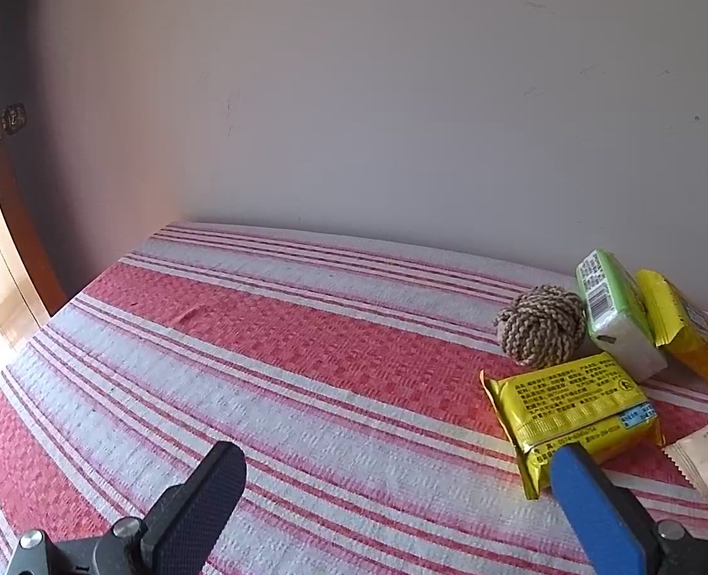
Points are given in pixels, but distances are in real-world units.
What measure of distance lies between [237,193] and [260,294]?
143 millimetres

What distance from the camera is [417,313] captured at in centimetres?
23.7

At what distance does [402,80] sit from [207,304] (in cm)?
20.5

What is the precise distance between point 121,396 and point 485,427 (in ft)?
0.667

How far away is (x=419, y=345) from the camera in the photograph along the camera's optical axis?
0.213m

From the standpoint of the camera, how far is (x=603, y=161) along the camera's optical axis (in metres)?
0.209

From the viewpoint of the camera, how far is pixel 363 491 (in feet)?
0.474

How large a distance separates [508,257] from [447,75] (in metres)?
0.142

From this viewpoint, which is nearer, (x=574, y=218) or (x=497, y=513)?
(x=497, y=513)

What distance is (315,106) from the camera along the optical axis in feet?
0.917

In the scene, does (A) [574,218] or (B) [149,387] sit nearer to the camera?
(B) [149,387]

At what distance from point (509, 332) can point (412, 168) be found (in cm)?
14.7

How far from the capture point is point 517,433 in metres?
0.140

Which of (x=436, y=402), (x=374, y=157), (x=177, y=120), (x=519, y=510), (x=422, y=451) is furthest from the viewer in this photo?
(x=177, y=120)

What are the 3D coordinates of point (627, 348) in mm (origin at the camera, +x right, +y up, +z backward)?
(137, -28, -159)

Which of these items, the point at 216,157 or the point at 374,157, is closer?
the point at 374,157

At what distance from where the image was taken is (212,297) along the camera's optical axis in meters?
0.268

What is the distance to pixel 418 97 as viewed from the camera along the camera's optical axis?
0.244 m

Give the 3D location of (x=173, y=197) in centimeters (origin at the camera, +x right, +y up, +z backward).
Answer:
(-20.4, 10.5, -40.2)

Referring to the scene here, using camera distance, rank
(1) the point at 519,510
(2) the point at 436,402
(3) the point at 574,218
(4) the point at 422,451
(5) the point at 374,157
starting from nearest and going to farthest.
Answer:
1. (1) the point at 519,510
2. (4) the point at 422,451
3. (2) the point at 436,402
4. (3) the point at 574,218
5. (5) the point at 374,157

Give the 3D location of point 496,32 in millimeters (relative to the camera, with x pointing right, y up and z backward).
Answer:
(84, 164, -197)

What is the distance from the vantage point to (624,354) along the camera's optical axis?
16.1cm

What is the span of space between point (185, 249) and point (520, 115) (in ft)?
0.975
